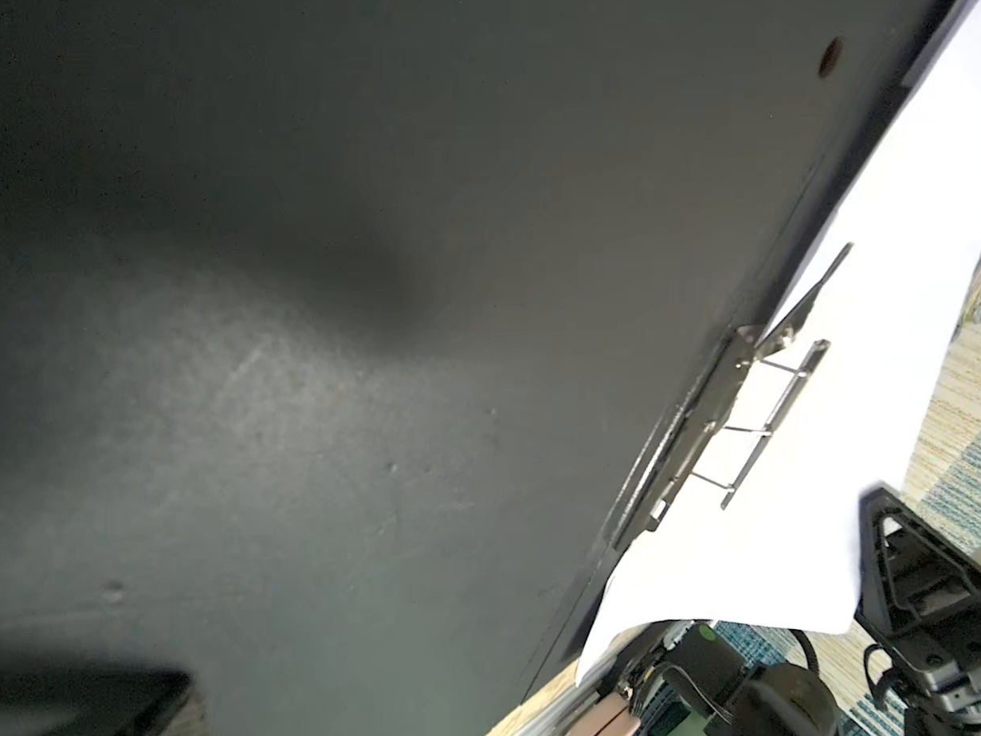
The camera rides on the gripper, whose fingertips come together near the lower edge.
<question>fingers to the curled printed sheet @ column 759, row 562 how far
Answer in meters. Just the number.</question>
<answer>0.271</answer>
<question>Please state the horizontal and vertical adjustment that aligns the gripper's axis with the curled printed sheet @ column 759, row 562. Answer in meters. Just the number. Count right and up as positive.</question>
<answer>0.165, -0.124</answer>
